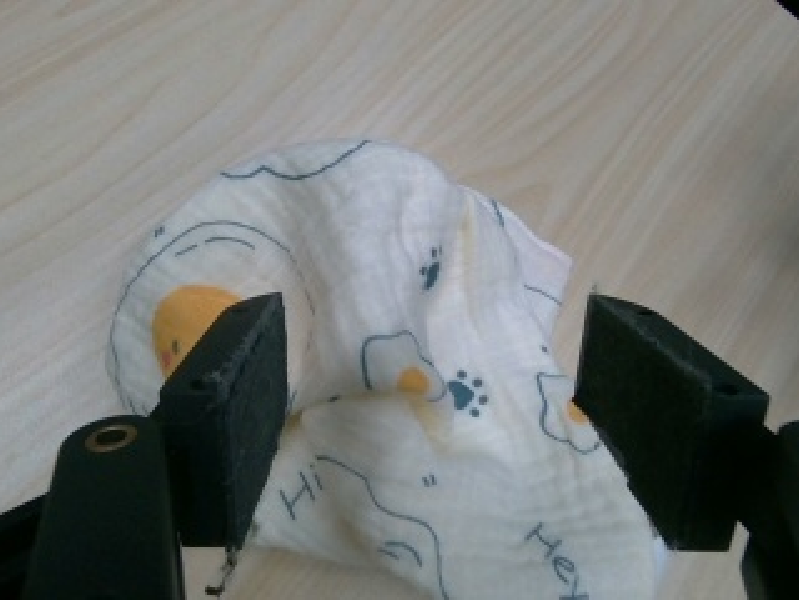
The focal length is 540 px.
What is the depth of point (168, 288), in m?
0.152
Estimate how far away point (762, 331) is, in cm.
23.6
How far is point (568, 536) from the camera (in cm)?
15.9
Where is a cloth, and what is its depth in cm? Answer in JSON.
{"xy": [408, 313], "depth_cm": 14.7}
